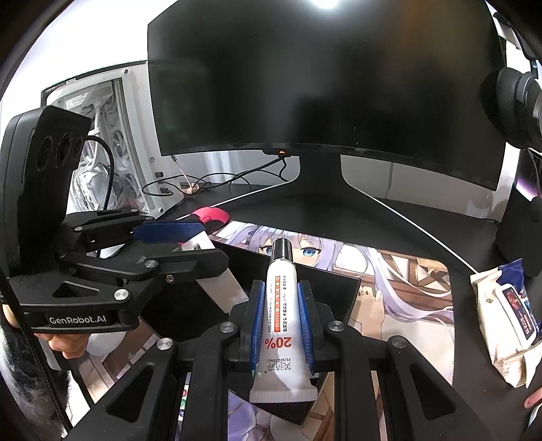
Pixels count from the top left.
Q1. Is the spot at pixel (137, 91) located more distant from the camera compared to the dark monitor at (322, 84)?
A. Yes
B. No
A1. A

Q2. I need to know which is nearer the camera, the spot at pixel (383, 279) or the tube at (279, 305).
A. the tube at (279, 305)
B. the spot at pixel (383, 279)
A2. A

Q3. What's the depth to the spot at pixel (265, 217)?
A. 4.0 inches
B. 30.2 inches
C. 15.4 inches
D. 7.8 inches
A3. C

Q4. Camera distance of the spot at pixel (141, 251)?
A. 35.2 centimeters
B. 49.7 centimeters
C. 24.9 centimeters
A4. A

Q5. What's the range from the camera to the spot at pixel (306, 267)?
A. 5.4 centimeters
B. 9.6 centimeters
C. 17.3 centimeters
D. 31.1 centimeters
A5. C

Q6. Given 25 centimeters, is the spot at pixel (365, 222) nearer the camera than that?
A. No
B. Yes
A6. A

